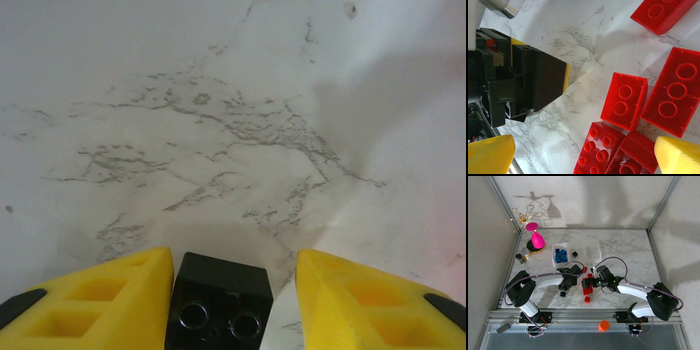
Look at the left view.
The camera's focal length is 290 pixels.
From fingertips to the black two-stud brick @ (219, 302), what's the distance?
Approximately 16 mm.
